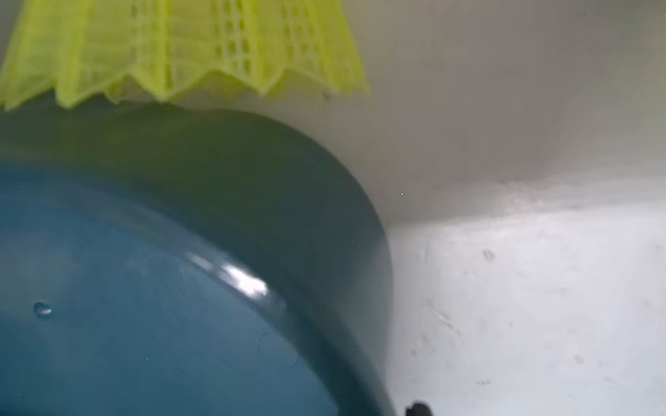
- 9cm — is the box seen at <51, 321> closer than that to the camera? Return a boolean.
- False
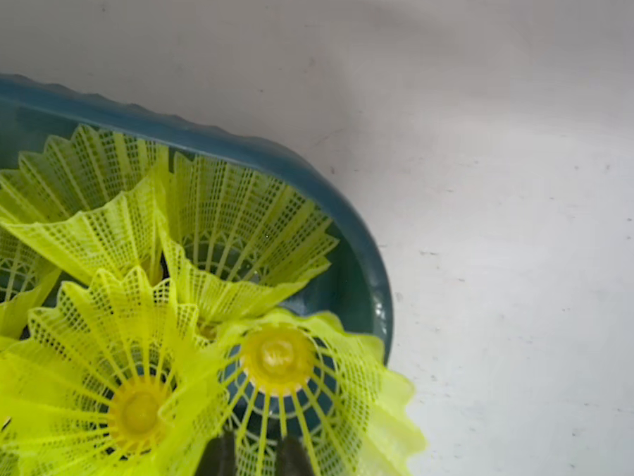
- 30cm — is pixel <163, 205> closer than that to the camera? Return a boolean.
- True
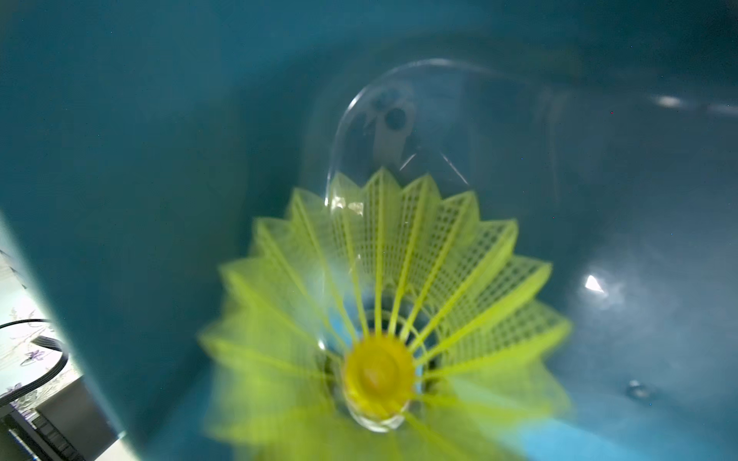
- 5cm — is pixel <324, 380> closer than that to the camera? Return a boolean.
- False
